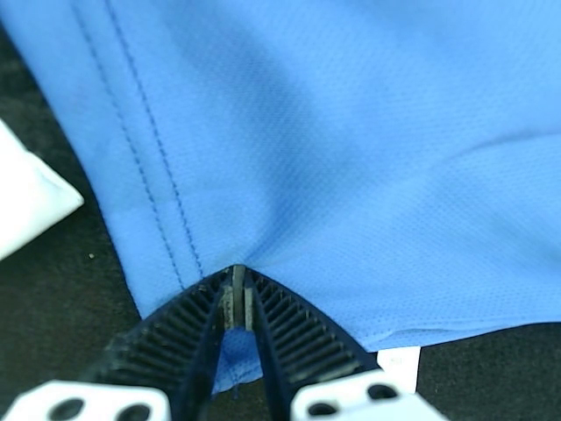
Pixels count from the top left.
Distance of the spot at pixel (x=421, y=308) from the lens?
[A] 20.4 cm
[B] 30.2 cm
[C] 44.7 cm
[D] 13.8 cm

D

The spot at pixel (x=131, y=103) is less than 17 cm from camera, true?
[A] Yes
[B] No

A

How far is the spot at pixel (x=491, y=290) from where the picture was taken?
[A] 24.3 cm
[B] 14.1 cm
[C] 42.0 cm

B

Distance of the spot at pixel (x=131, y=258) from the lens?
[A] 6.7 cm
[B] 12.2 cm
[C] 22.0 cm
[D] 3.7 cm

B

How distant is the spot at pixel (x=297, y=216) from the spot at pixel (x=244, y=188)?

1.8 cm.

Camera-to-spot at pixel (x=332, y=246) range?
[A] 3.9 cm
[B] 7.1 cm
[C] 12.8 cm
[D] 23.0 cm

C

Depth estimate for the spot at pixel (x=244, y=188), please.
[A] 18.3 cm
[B] 12.0 cm

B

